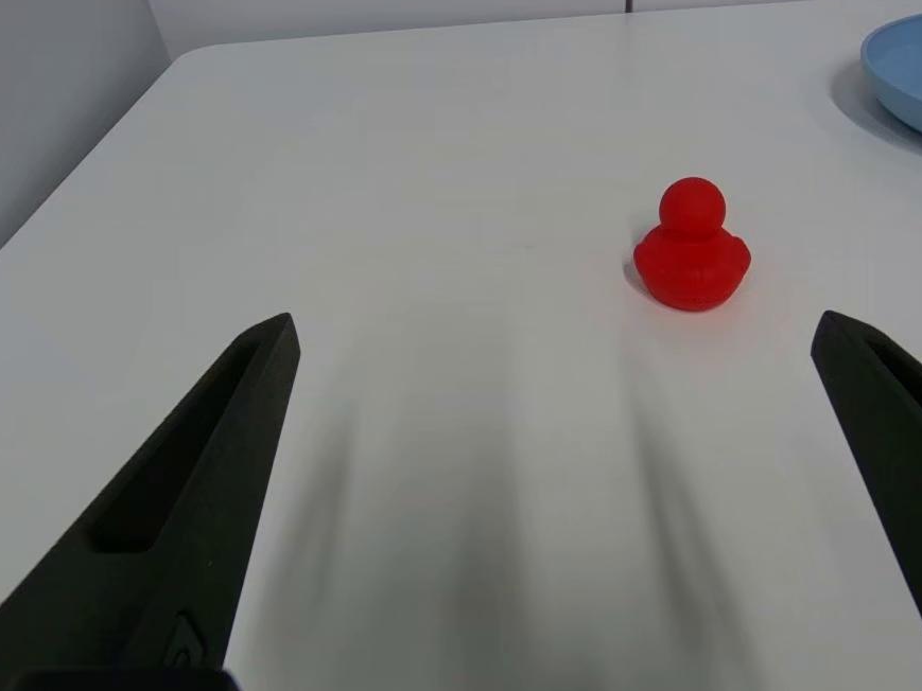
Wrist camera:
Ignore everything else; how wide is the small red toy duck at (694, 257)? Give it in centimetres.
4.0cm, roughly.
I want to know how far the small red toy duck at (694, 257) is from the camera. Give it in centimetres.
About 26.7cm.
